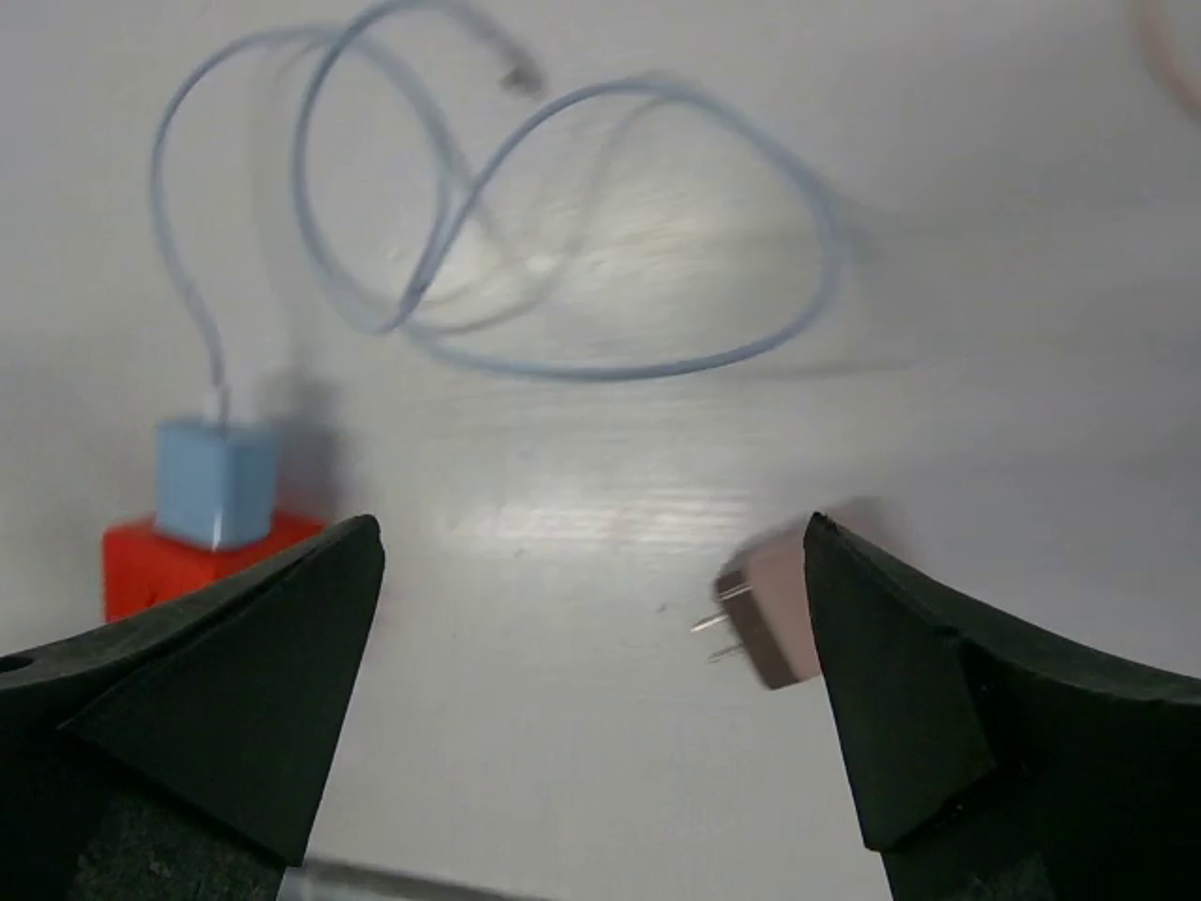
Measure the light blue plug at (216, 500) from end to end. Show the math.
Actual span ~ 4.7 cm
Endpoints: (215, 549), (218, 425)
Apparent span = sqrt((218 - 215)**2 + (549 - 425)**2) = 124 px
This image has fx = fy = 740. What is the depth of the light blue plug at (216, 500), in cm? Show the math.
Distance = focal length * actual span / apparent span = 740 * 4.7 / 124 = 28.0 cm
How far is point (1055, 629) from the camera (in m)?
0.227
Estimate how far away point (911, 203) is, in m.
0.220
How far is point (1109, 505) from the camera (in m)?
0.216
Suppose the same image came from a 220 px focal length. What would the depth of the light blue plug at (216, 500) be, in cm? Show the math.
Distance = focal length * actual span / apparent span = 220 * 4.7 / 124 = 8.3 cm
